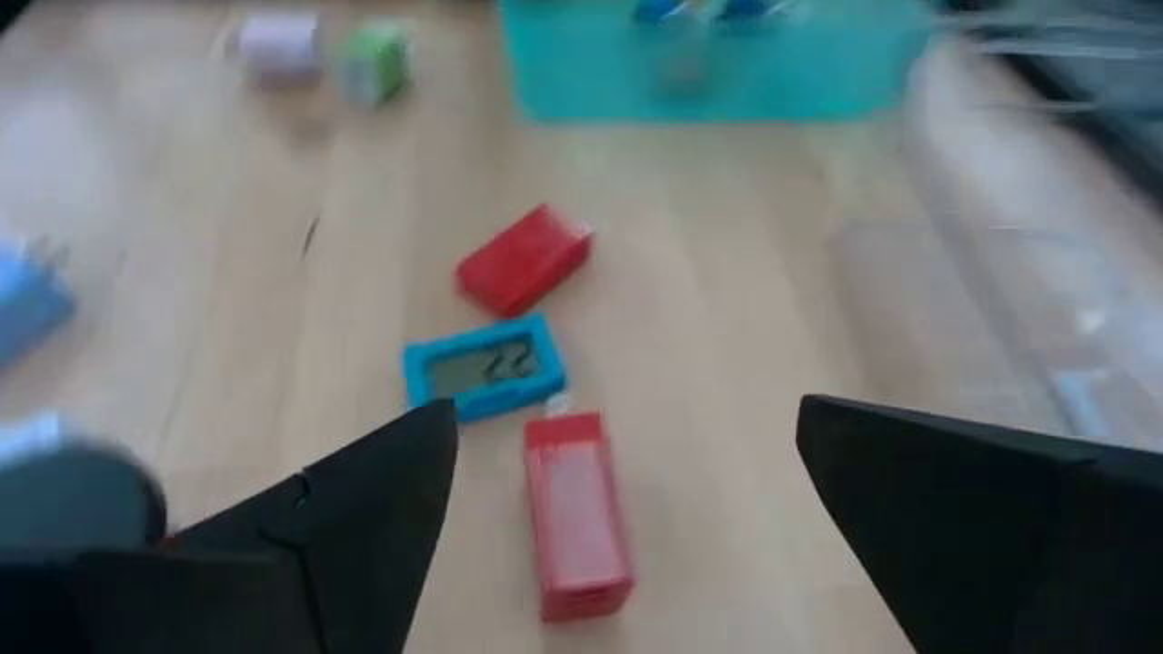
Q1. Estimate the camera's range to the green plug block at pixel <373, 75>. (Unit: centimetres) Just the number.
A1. 36.0

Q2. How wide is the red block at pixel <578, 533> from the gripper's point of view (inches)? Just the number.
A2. 1.1

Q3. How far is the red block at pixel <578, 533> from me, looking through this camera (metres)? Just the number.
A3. 0.181

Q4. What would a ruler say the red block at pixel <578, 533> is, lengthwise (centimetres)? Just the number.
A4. 6.4

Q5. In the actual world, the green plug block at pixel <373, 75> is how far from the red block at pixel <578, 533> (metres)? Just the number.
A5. 0.307

